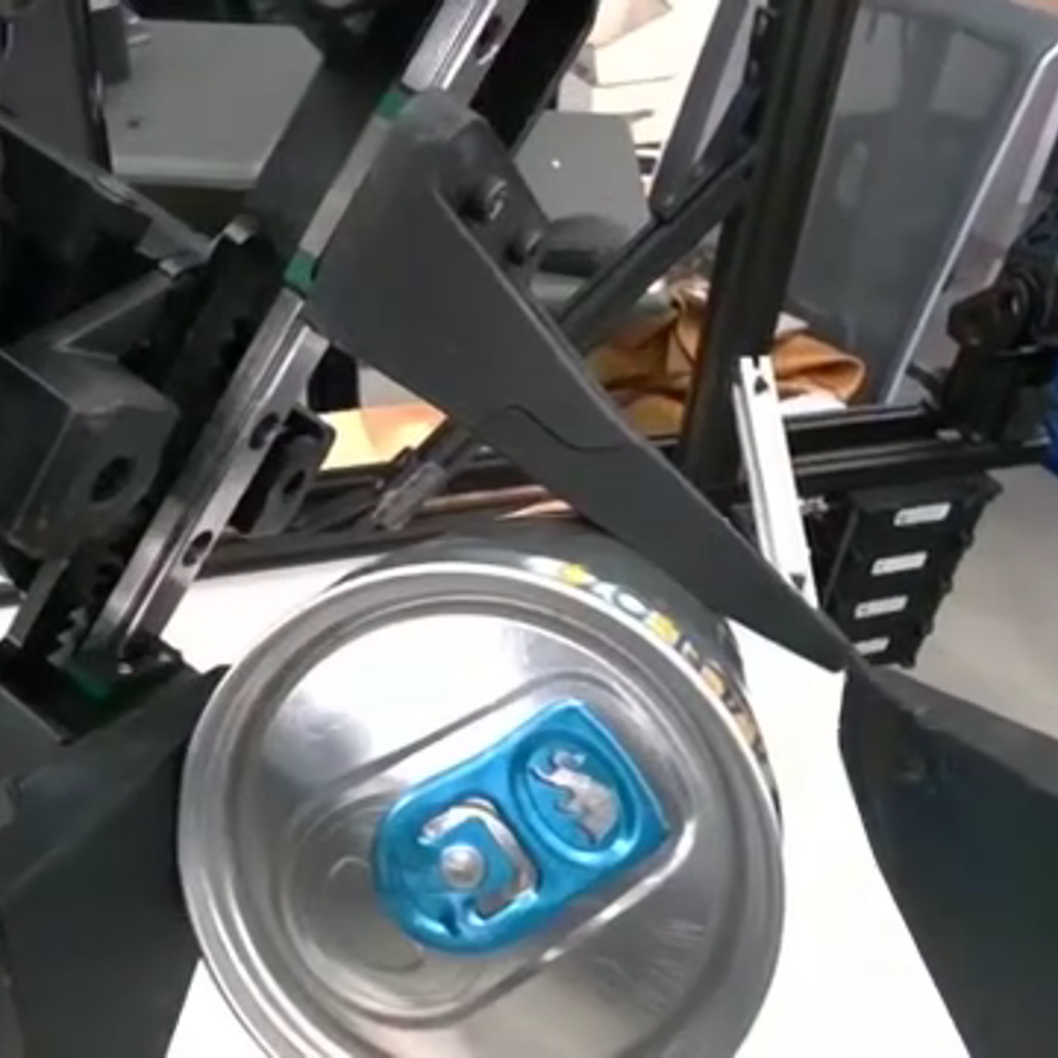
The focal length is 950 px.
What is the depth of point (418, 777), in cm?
8.7
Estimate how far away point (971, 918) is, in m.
0.083
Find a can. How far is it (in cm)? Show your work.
Position in the image: (483, 877)
Edge pixels: (183, 792), (774, 792)
Span in the image = 774 - 183 = 591 px
Real span ≈ 5.2 cm
Depth = focal length × real span / span in the image = 950 × 5.2 / 591 = 8.4 cm
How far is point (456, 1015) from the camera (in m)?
0.082
